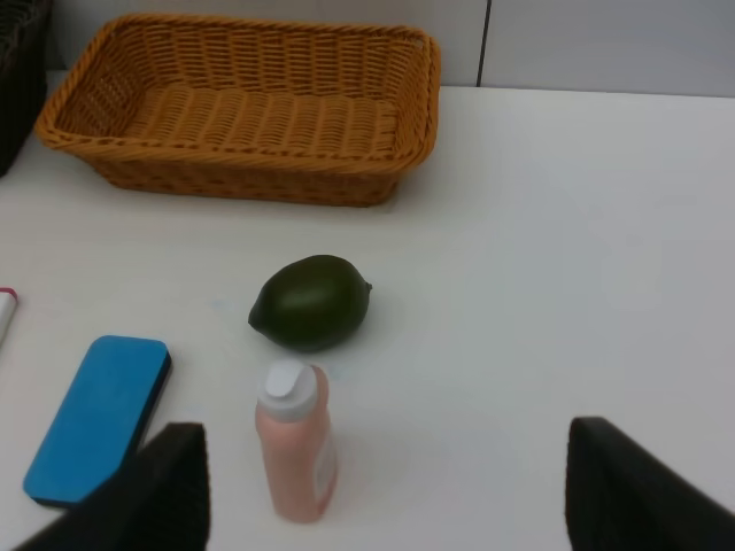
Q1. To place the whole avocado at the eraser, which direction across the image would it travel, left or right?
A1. left

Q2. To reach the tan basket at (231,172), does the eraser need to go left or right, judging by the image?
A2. right

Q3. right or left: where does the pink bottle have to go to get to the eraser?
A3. left

